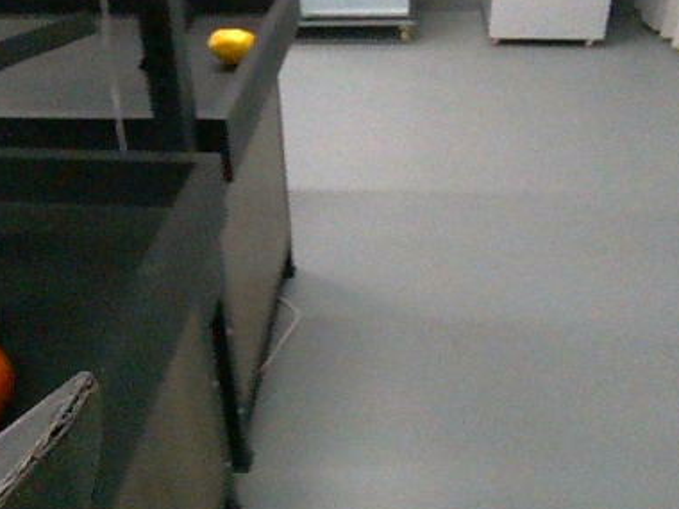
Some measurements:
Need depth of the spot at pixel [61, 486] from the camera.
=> I'd estimate 3.4 inches.
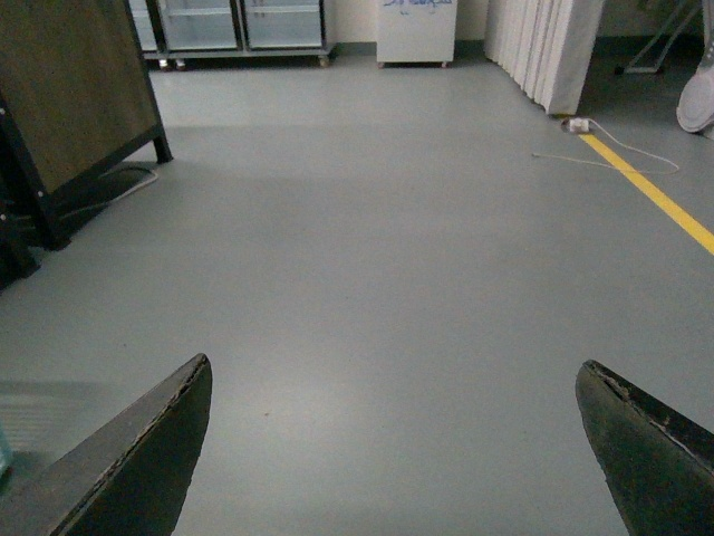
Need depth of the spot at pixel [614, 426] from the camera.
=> I'd estimate 3.4 inches.
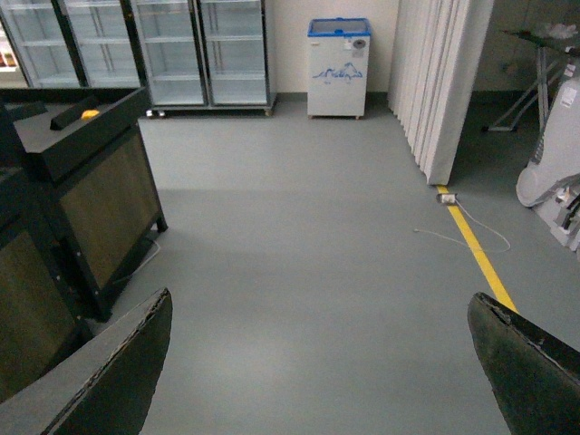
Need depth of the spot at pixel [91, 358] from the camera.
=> I'd estimate 2.8 inches.
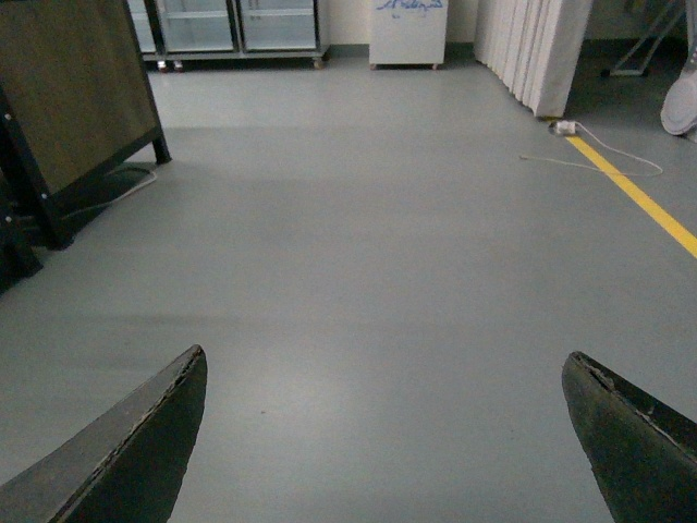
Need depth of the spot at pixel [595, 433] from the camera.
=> I'd estimate 3.4 inches.
